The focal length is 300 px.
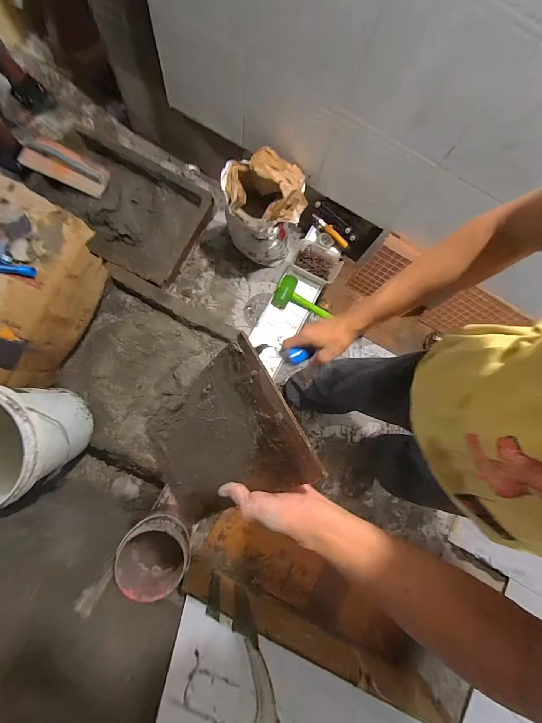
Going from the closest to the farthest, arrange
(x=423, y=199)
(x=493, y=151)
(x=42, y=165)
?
(x=493, y=151)
(x=423, y=199)
(x=42, y=165)

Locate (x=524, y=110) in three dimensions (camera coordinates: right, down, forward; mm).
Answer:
(551, -546, 652)

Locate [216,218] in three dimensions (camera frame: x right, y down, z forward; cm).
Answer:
(-23.6, -61.2, 128.8)

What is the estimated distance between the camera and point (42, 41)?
1.249 m

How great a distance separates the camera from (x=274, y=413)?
36.5 centimetres

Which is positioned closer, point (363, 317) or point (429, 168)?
point (363, 317)

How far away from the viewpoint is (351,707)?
78.3 centimetres

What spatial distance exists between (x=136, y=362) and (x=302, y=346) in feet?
2.664

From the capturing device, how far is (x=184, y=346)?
113.6 centimetres

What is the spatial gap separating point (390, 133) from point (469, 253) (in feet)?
2.108

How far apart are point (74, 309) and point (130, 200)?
20.17 inches

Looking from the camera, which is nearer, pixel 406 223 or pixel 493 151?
pixel 493 151

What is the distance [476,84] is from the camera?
67.4cm

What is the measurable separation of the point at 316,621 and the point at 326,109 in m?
1.661

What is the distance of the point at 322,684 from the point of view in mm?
803

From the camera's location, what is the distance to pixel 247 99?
0.864 m

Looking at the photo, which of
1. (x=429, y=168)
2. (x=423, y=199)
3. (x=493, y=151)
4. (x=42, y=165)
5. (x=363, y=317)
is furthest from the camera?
(x=42, y=165)

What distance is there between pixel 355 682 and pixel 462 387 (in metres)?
1.004

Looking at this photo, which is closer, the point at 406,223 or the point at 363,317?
the point at 363,317

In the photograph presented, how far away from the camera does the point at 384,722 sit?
795mm

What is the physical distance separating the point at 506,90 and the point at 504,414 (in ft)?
2.551

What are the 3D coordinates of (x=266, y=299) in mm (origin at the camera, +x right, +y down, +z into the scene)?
(-20, -268, 1292)

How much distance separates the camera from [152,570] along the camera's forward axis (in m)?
0.879
